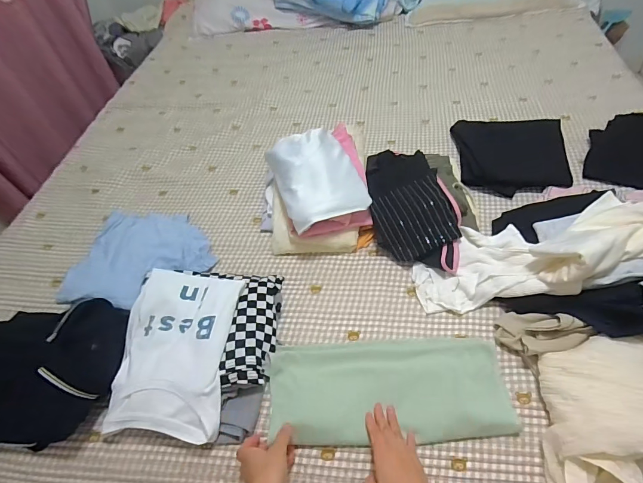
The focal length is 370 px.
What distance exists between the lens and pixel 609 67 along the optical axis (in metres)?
1.158

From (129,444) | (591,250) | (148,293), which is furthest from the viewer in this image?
(148,293)

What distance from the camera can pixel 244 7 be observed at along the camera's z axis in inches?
64.21

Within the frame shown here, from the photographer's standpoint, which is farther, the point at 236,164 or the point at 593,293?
the point at 236,164

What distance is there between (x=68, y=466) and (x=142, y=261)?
0.375 m

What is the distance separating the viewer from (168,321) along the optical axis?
696mm

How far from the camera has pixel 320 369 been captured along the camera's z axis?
64.5 cm

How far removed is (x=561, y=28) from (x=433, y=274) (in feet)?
4.103

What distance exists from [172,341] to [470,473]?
53.3 cm

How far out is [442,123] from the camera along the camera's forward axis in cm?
109.0

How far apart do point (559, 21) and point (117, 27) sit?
2.091 meters

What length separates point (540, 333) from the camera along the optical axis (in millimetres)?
607

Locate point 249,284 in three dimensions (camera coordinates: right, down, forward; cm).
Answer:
(-14.1, 8.6, 73.8)

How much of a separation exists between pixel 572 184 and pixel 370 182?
480 millimetres

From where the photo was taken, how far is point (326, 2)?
4.975 feet

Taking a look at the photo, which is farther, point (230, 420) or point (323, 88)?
point (323, 88)

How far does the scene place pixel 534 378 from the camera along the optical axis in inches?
23.34

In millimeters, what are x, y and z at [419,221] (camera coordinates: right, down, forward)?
(210, -43, 768)

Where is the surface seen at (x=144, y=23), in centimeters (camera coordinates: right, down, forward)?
(-90.6, -111.8, 193.1)

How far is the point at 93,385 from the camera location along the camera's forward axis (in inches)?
25.78

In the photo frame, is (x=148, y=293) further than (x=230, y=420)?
Yes

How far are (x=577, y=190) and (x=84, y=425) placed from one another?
110.0cm

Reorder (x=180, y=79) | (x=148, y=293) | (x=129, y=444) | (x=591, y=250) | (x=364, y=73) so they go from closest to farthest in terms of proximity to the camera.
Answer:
(x=591, y=250) < (x=129, y=444) < (x=148, y=293) < (x=364, y=73) < (x=180, y=79)
